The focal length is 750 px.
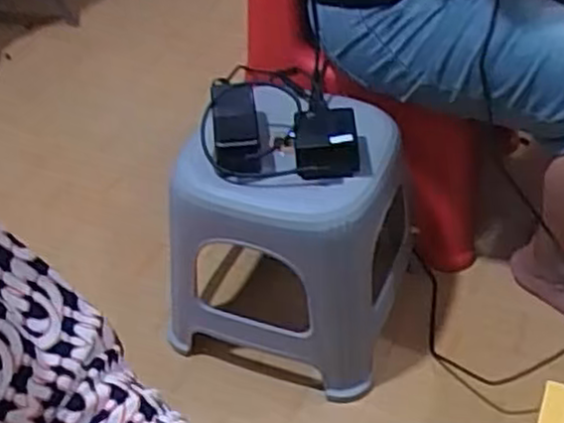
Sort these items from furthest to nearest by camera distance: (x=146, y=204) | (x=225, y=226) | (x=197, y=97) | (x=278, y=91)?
1. (x=197, y=97)
2. (x=146, y=204)
3. (x=278, y=91)
4. (x=225, y=226)

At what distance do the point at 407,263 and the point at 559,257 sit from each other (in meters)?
0.230

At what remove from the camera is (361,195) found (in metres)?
0.882

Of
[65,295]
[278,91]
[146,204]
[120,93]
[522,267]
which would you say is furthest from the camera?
[120,93]

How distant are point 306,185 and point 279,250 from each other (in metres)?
0.084

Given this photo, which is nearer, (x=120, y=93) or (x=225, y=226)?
(x=225, y=226)

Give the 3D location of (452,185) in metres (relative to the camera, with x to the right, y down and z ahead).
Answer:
(0.263, -0.041, 1.153)

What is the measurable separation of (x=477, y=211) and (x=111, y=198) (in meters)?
0.627

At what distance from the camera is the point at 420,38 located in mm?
906

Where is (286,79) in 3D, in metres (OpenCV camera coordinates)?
(0.006, -0.184, 1.048)

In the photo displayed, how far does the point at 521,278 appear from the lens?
112.6 cm

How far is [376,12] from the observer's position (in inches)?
36.53

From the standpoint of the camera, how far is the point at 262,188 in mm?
888

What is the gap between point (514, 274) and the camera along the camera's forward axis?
1.145 m

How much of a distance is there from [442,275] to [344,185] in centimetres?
38.2

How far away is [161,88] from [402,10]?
2.671 feet

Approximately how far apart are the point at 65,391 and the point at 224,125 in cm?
60.8

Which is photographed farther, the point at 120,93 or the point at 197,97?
the point at 120,93

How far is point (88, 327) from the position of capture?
398 mm

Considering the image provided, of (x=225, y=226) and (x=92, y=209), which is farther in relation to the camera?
(x=92, y=209)

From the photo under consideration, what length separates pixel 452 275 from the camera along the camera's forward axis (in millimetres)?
1194

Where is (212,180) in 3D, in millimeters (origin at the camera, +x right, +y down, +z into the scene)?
(-83, -37, 900)

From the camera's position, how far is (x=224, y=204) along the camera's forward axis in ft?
2.917
